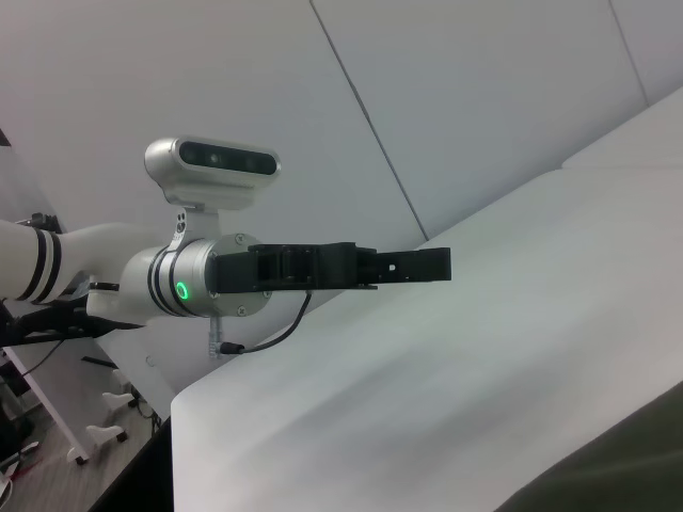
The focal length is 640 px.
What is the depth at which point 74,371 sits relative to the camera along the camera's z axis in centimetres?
321.6

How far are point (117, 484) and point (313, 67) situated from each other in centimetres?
55.3

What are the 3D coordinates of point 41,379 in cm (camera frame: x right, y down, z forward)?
(-128.7, 50.4, 274.2)

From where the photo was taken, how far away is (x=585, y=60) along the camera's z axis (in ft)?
3.10

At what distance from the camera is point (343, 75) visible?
865mm

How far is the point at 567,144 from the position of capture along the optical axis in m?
0.96

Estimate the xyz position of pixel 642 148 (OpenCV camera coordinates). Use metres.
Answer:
(0.358, -0.134, 0.792)

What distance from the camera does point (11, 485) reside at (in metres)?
3.49

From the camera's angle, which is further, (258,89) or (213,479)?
(258,89)

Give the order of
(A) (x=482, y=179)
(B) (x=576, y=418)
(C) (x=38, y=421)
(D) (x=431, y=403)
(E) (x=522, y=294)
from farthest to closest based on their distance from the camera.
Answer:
(C) (x=38, y=421) → (A) (x=482, y=179) → (E) (x=522, y=294) → (D) (x=431, y=403) → (B) (x=576, y=418)

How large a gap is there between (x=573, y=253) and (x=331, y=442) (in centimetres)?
29.0

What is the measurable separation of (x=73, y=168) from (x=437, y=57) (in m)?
0.49

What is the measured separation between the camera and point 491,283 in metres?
0.64

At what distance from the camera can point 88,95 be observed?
0.77 metres

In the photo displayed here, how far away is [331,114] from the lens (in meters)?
0.87

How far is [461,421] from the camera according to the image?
44.8 cm

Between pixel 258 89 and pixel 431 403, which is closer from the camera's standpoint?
pixel 431 403

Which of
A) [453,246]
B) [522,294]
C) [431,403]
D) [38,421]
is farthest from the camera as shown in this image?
[38,421]

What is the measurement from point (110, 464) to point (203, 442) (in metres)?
2.72

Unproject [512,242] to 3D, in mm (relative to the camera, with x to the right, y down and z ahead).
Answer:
(183, -18, 720)

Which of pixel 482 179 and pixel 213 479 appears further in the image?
pixel 482 179

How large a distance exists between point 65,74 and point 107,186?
5.31 inches

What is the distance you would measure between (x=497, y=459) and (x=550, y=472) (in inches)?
3.85
